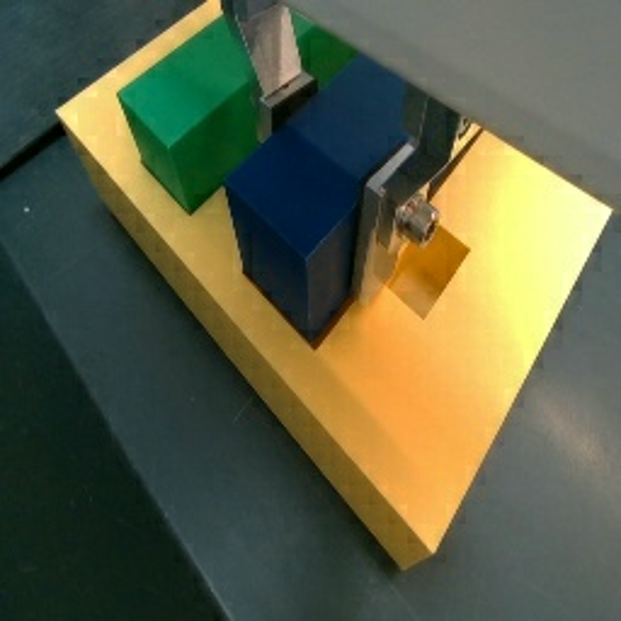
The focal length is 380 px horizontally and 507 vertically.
From the camera's viewpoint, the farther of the surface at (x=464, y=481) and the surface at (x=78, y=491) is the surface at (x=78, y=491).
The camera sees the surface at (x=297, y=571) at a depth of fifteen centimetres.
From the viewpoint of this photo, the surface at (x=292, y=413) is fifteen centimetres away.
The camera depth at the surface at (x=120, y=549) is thirteen centimetres.
The surface at (x=71, y=486) is at a depth of fourteen centimetres.
